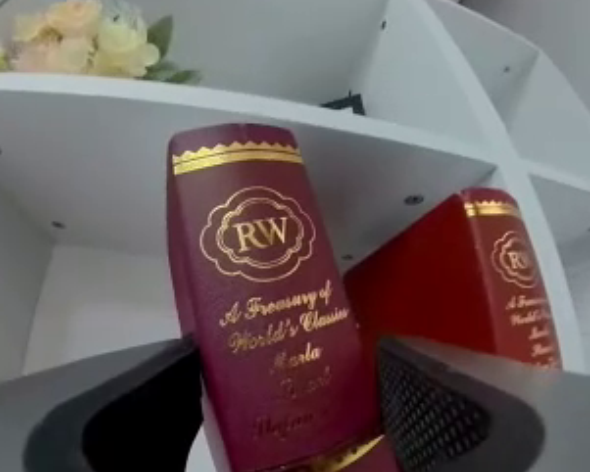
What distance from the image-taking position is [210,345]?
3.10 inches

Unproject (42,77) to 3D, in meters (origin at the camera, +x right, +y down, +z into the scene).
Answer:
(-0.138, -0.081, 0.115)

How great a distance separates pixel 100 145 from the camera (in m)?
0.155

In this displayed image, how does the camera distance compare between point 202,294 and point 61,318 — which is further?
point 61,318

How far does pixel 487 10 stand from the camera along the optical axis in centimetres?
78.7

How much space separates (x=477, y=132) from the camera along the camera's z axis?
0.192m

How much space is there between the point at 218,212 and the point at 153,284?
0.900 ft

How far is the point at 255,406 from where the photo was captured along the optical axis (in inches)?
3.00

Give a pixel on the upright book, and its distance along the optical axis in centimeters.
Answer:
[500, 286], 12.6 centimeters

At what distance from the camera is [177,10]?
32.8cm

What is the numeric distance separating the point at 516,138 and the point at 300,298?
0.536m

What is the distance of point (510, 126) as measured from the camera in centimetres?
43.0

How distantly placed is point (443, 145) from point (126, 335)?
34.0 cm

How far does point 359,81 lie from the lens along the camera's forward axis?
40.6 centimetres

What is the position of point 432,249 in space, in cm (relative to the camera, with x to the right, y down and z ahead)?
(8.0, 0.9, 16.6)

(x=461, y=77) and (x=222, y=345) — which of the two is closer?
(x=222, y=345)

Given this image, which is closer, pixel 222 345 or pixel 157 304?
pixel 222 345

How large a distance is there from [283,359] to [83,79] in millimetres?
163
